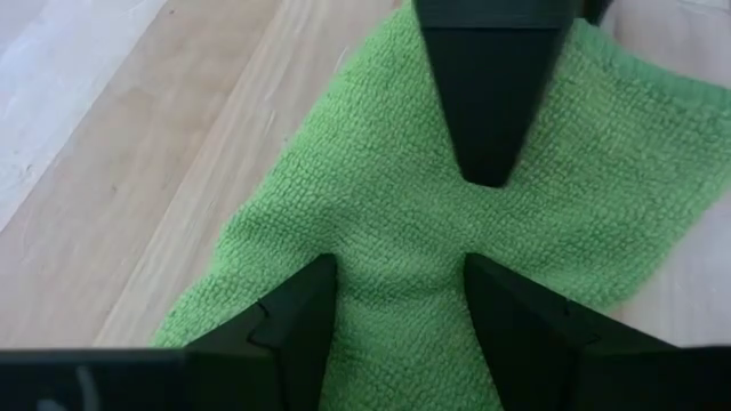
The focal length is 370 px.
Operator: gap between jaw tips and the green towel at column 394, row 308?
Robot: roughly 1.1 centimetres
